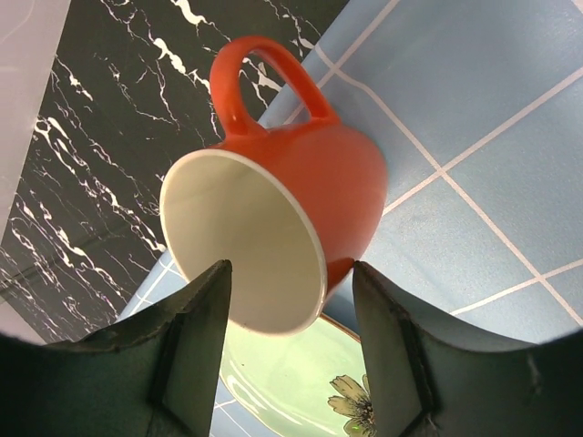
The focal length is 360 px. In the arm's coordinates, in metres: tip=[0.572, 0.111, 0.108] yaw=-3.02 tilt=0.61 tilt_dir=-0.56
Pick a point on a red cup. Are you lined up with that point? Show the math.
Red cup: at (321, 175)
Spot straight below the gripper: (362, 191)
Offset right in the image ≈ 0.008 m, ignoring height (the point only appears left of the landing spot because of the viewpoint)
Offset up in the image ≈ 0.039 m
Image right, in the arm's axes = (cos(yaw), sin(yaw)) = (cos(-3.02), sin(-3.02)) = (-0.993, -0.121)
Image up, in the arm's axes = (-sin(yaw), cos(yaw)) = (0.121, -0.993)
Move = offset right × image right + offset up × image up = 0.008 × (-0.993, -0.121) + 0.039 × (0.121, -0.993) = (-0.003, -0.040) m
Target = tip + move = (0.572, 0.111) + (-0.003, -0.040) = (0.569, 0.071) m
Length of the move = √((-0.003)² + (-0.040)²) = 0.040 m
Lined up (within 0.02 m)? 0.040 ≥ 0.02, so no
